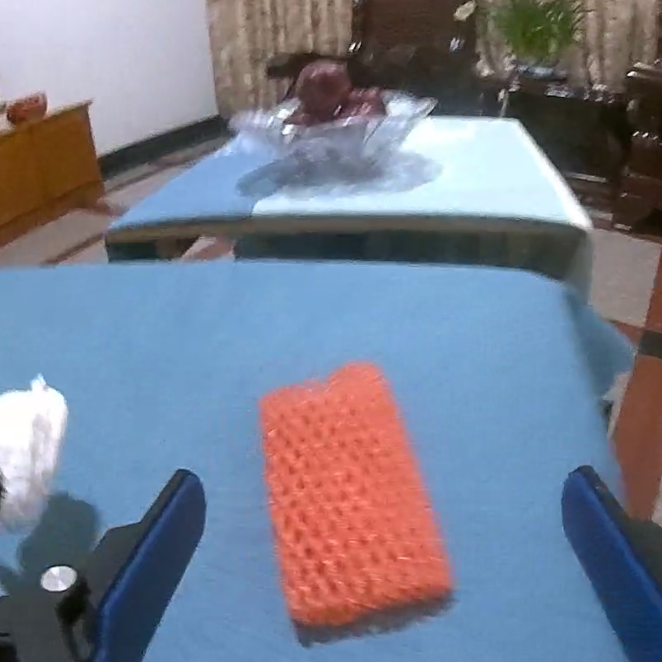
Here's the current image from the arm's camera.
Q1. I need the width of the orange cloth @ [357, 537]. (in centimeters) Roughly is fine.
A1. 6 cm

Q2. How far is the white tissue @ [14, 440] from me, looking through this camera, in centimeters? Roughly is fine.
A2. 16 cm

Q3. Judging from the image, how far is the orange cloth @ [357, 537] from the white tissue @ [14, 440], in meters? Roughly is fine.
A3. 0.15 m

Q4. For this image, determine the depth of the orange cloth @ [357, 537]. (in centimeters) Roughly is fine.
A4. 18 cm

